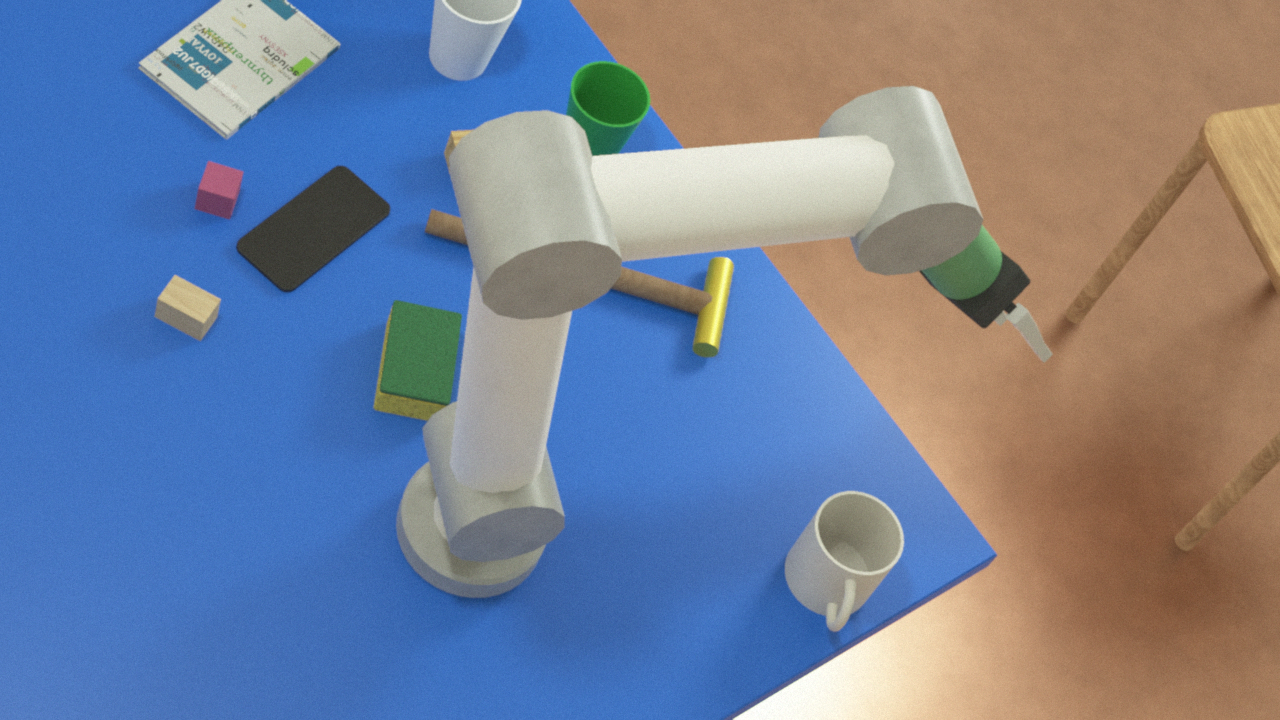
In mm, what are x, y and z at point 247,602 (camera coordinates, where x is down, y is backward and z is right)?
(219, -2131, -355)

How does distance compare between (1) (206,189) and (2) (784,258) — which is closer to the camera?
(1) (206,189)

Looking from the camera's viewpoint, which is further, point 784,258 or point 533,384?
point 784,258

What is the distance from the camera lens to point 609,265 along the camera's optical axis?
1.742 meters

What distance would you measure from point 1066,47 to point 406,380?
1.822 meters

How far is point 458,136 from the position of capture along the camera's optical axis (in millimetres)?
2419

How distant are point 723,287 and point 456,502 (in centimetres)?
46.4

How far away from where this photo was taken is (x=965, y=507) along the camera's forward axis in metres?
3.235

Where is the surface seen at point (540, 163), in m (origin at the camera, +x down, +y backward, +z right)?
(-0.144, -1.728, -0.073)

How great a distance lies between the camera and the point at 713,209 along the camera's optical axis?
1807 mm

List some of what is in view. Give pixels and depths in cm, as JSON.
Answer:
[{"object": "book", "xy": [238, 60], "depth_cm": 243.2}, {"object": "sponge", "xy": [417, 360], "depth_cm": 226.4}]

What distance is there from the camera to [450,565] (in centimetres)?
216.5

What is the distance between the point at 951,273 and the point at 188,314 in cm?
72.8

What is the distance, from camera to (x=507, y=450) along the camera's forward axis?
6.585ft

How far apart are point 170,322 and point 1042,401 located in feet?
4.965

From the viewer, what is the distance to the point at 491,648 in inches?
85.48

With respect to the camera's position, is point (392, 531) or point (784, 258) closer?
point (392, 531)

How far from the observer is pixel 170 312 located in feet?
7.356
